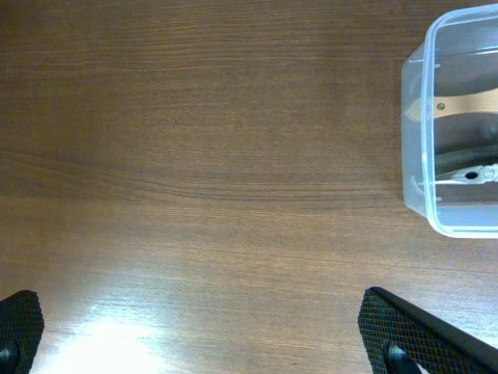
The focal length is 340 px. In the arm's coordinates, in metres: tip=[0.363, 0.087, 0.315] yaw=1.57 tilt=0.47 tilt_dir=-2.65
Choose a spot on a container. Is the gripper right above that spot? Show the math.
Container: pixel (473, 56)
Spot straight below the gripper: (265, 204)
Gap right in the image ≈ 0.214 m
Gap up in the image ≈ 0.162 m
Image right, in the arm's axes = (cos(yaw), sin(yaw)) = (cos(1.57), sin(1.57)) = (0.001, 1.000)
Image up, in the arm's axes = (-sin(yaw), cos(yaw)) = (-1.000, 0.001)
Move = gap right × image right + gap up × image up = 0.214 × (0.001, 1.000) + 0.162 × (-1.000, 0.001) = (-0.162, 0.214) m
New position = tip + move = (0.363, 0.087) + (-0.162, 0.214) = (0.201, 0.301) m
Distance to move = √((-0.162)² + 0.214²) = 0.268 m
Lined up (within 0.02 m)? 0.268 ≥ 0.02, so no
